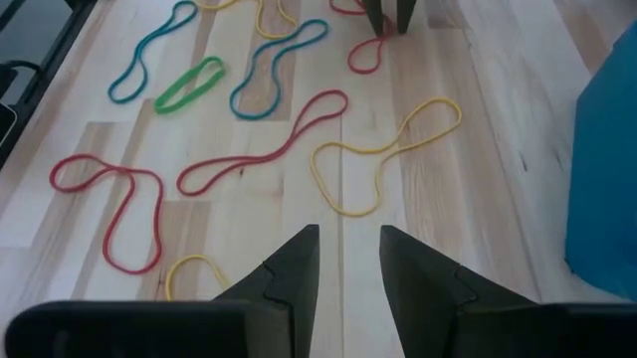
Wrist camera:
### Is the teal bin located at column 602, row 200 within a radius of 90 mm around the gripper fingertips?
Nope.

